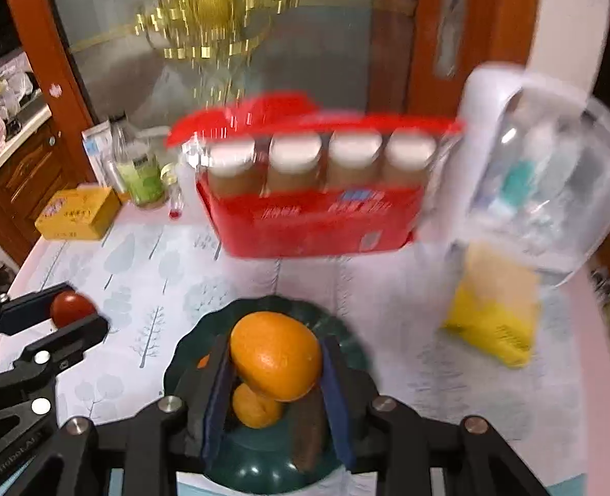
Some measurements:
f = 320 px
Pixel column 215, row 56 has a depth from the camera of 427 mm.
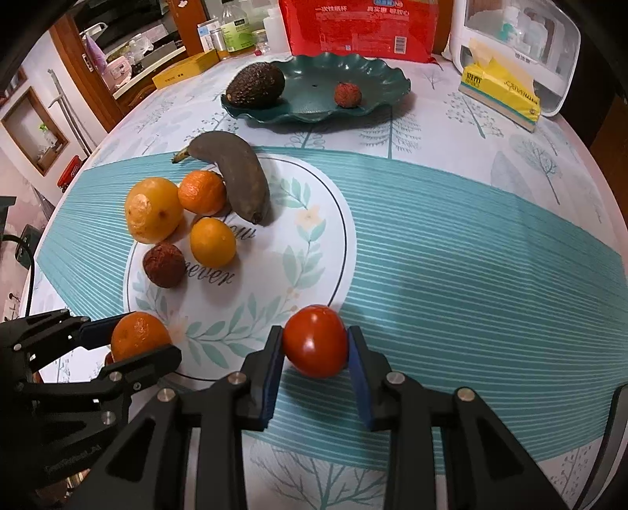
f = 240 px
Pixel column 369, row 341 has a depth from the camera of 132 mm.
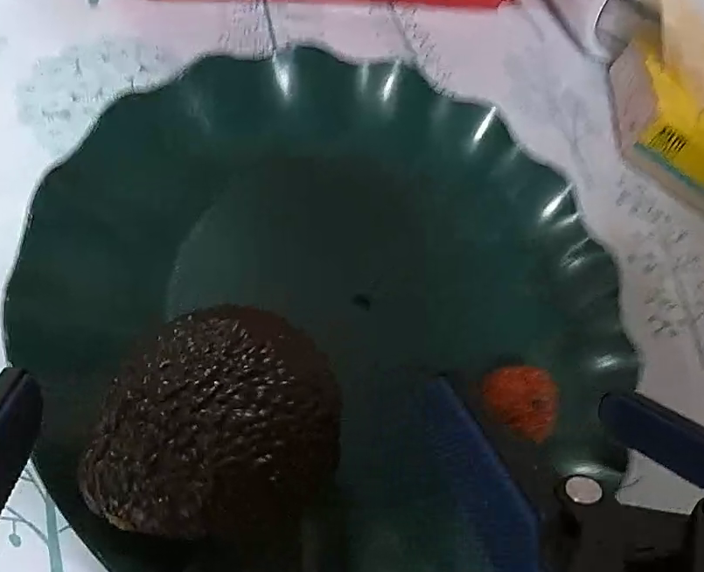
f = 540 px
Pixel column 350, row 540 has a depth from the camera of 163 mm.
